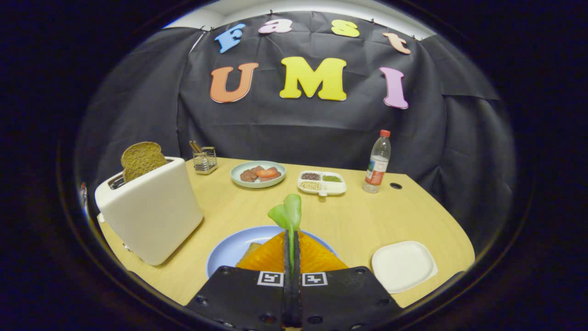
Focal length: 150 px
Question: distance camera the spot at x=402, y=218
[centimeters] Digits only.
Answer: 31.2

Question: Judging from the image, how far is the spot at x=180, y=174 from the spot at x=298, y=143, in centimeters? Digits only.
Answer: 61.9

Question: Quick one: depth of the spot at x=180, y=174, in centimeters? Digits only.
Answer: 20.2

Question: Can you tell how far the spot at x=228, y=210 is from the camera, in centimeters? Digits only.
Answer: 32.7

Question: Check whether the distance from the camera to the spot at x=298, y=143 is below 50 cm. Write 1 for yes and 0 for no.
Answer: 0

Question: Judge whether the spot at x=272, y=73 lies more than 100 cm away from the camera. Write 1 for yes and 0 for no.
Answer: 0

